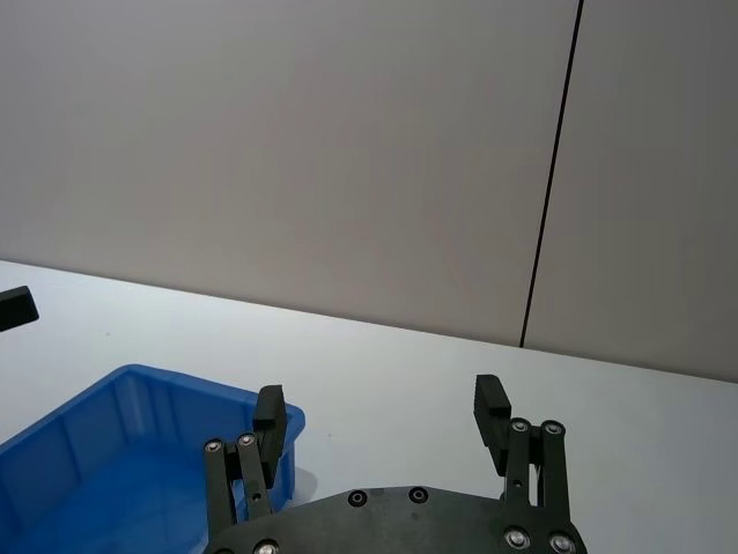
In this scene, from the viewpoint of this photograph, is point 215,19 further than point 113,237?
No

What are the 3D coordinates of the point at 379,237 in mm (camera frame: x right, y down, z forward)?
(14, -50, 577)

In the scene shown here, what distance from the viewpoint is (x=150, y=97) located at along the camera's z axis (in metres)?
0.58

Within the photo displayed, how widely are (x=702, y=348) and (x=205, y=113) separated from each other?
65.4 cm

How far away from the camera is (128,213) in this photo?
667 mm

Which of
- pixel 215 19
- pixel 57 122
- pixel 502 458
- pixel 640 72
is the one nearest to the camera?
pixel 502 458

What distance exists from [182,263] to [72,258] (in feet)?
0.71

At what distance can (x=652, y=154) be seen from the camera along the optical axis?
45.1 cm

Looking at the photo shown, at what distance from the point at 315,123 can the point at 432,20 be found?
0.17 metres

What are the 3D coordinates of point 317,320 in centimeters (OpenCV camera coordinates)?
(-7.0, 6.0, 61.8)

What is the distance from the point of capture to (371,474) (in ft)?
1.25

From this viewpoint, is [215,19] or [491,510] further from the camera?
[215,19]

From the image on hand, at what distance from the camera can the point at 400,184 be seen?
0.54 metres

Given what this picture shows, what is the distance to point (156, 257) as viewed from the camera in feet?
2.26

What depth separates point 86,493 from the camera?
1.141 feet

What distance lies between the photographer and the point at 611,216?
19.08 inches

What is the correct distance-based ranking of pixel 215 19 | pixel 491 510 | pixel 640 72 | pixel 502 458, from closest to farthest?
pixel 491 510 < pixel 502 458 < pixel 640 72 < pixel 215 19

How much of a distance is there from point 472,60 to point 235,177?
0.33 m

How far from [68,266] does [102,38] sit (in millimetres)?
373

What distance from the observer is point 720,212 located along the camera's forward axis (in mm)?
449

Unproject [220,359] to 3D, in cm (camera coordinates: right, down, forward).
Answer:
(-17.4, 9.6, 53.0)

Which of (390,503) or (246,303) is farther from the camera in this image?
(246,303)

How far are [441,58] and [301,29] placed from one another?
0.17 m
